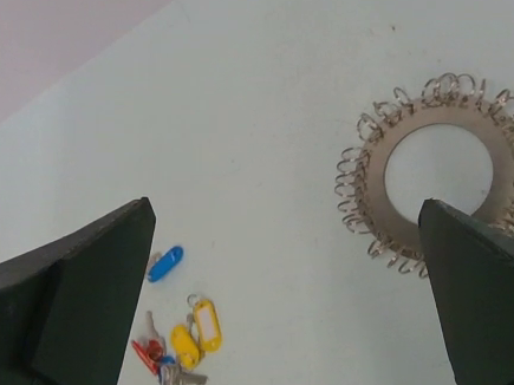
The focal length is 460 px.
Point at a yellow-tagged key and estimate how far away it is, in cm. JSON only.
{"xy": [183, 344], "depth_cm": 43.8}
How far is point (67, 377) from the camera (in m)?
0.093
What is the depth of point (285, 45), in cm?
50.5
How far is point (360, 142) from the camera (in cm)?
41.6
